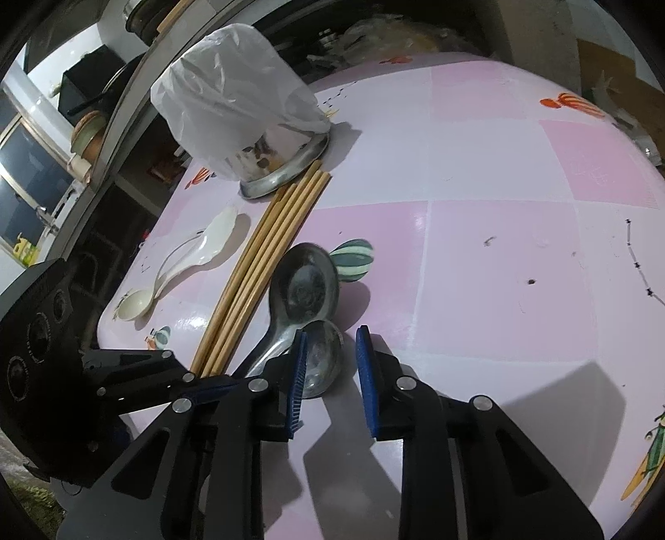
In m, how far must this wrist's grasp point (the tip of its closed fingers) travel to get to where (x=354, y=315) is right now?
0.021

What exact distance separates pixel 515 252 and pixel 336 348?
0.106 metres

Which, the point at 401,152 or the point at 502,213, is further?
the point at 401,152

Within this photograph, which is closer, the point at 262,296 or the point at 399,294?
the point at 399,294

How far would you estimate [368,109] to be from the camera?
0.252 m

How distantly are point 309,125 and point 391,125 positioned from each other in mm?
80

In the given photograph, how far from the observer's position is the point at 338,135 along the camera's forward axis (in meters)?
0.248

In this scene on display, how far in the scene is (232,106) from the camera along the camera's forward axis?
0.533 feet

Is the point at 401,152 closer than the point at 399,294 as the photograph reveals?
No

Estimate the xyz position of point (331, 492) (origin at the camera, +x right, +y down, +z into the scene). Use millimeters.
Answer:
(1, 105, 90)

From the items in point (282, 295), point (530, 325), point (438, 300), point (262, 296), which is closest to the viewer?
point (530, 325)

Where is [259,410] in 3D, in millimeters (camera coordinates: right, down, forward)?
(-21, 41, 67)

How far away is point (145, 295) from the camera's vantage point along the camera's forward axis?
271 mm

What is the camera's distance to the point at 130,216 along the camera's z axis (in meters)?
1.202

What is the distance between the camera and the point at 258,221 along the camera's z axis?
0.234 m

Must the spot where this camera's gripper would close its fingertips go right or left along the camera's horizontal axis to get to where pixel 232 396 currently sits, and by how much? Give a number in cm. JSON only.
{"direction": "left", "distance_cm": 3.2}

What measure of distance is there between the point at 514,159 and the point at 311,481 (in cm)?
23.3

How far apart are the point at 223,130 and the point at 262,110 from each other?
0.120ft

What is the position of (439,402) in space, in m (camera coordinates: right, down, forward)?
(0.035, 0.040, 0.067)

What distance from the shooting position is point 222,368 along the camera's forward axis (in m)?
0.164

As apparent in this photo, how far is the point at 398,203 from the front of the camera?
16.2 cm

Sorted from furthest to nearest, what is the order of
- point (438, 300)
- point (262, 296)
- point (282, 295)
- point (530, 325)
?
1. point (262, 296)
2. point (282, 295)
3. point (438, 300)
4. point (530, 325)

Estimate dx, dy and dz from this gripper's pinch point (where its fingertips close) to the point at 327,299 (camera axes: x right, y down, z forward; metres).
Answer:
(-0.002, -0.024, 0.001)

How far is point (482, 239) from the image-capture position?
0.121 metres

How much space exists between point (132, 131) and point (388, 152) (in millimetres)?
785

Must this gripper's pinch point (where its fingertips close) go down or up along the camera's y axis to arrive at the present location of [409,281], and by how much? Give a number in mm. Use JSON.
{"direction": "up", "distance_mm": 33}

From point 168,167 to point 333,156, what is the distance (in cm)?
112.7
